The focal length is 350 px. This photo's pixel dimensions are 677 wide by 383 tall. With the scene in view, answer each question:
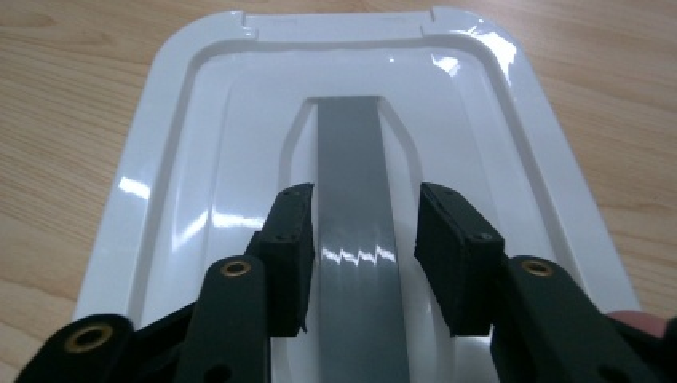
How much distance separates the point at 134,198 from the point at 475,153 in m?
0.130

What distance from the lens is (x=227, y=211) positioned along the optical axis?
12.4 centimetres

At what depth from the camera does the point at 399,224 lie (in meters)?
0.110

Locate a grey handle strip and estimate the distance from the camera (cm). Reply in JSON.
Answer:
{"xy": [352, 160], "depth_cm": 11.4}

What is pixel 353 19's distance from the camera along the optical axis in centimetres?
17.1

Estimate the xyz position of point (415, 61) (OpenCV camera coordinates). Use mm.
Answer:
(37, -61, 162)

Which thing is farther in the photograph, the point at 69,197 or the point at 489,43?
the point at 489,43

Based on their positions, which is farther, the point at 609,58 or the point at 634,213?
the point at 609,58

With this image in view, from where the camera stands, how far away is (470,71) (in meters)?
0.162

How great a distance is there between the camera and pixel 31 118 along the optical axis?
151mm

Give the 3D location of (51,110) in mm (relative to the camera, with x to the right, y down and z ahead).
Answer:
(-127, -36, 153)

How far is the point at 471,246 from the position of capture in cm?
6.9

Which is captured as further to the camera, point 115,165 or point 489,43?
point 489,43

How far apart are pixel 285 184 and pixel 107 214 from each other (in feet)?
0.202

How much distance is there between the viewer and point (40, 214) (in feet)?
0.427

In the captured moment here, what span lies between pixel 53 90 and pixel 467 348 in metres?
0.199

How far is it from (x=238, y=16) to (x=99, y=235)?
11.6 centimetres

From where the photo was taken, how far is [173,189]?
127mm
